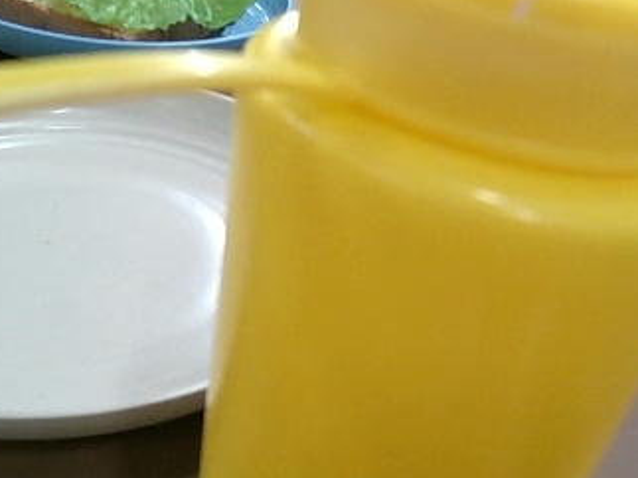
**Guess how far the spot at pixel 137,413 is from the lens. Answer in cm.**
about 17 centimetres

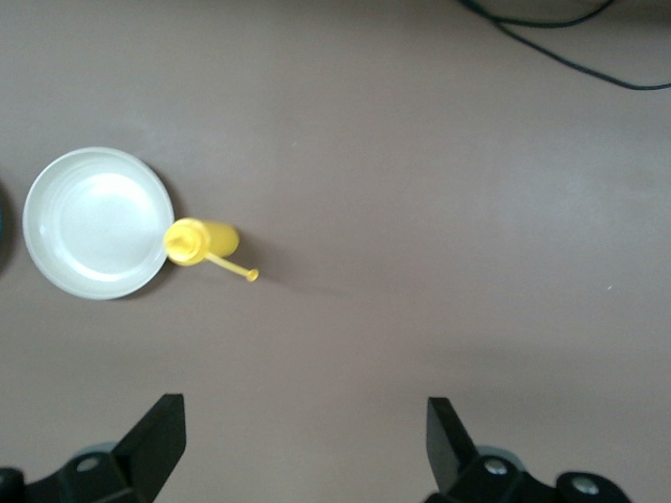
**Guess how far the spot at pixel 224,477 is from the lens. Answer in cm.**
about 59 centimetres

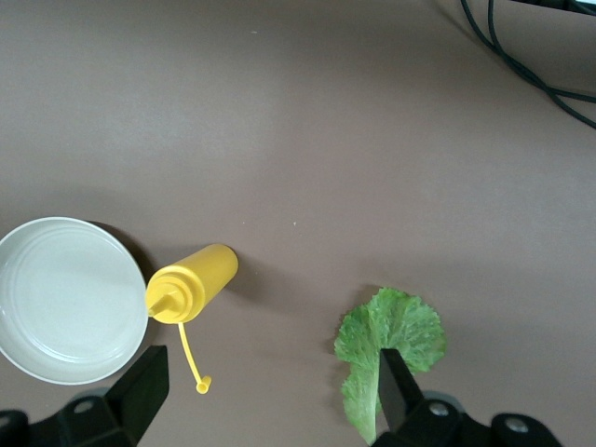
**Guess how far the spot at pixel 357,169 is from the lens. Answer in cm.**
about 41 centimetres

